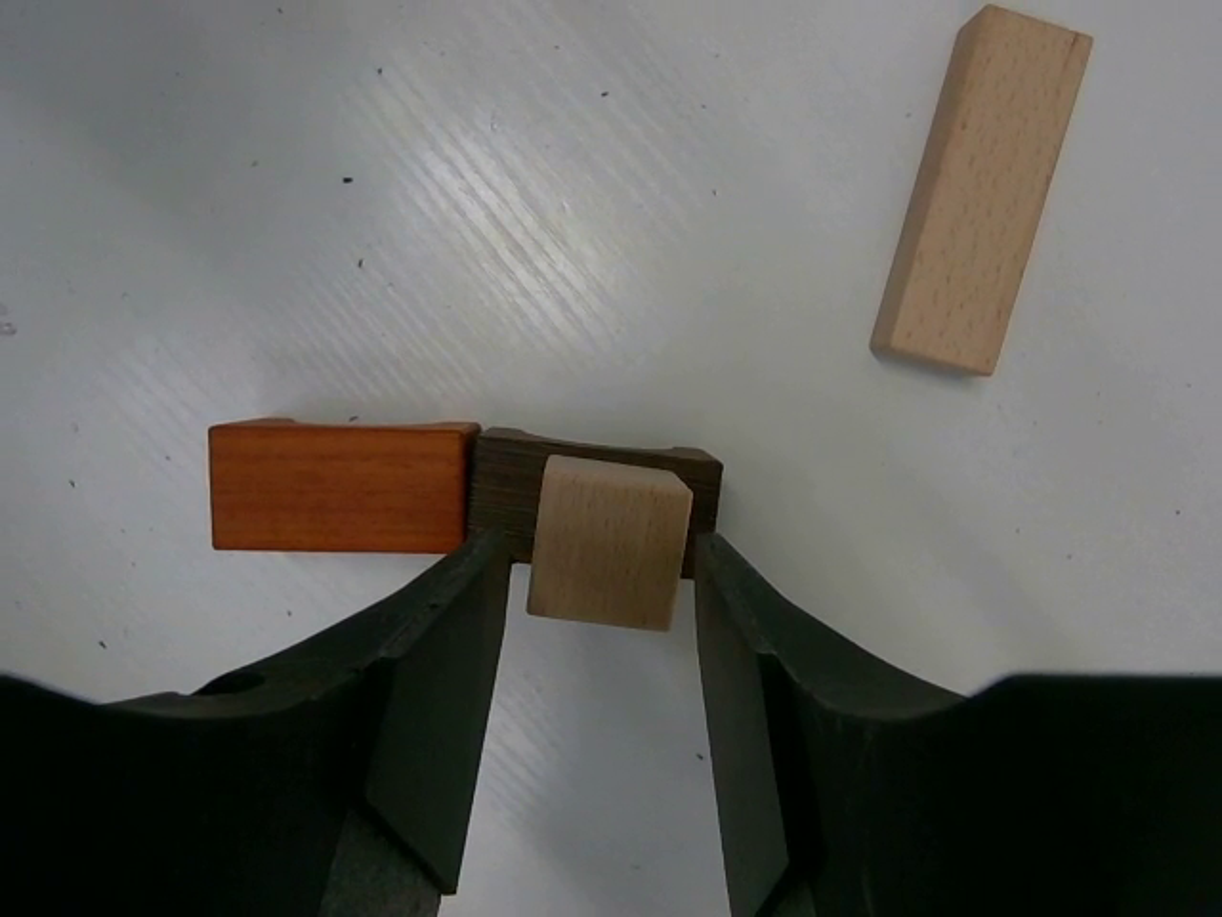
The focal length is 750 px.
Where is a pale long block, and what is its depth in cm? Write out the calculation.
Location: (1016, 71)
Endpoints: (918, 173), (1041, 210)
Apparent size = √((1041 − 918)² + (210 − 173)²) = 128 px
True size ≈ 3.2 cm
Depth = focal length × true size ÷ apparent size = 750 × 3.2 ÷ 128 = 18.8 cm
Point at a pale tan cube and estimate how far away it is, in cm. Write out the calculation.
Location: (613, 520)
Endpoints: (599, 622), (620, 465)
Apparent size = √((620 − 599)² + (622 − 465)²) = 158 px
True size ≈ 3.2 cm
Depth = focal length × true size ÷ apparent size = 750 × 3.2 ÷ 158 = 15.2 cm
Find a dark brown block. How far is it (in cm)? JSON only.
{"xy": [510, 457], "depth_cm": 17.6}
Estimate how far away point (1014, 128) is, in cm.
18.8
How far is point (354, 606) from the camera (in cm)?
20.8
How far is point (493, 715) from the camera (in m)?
0.213
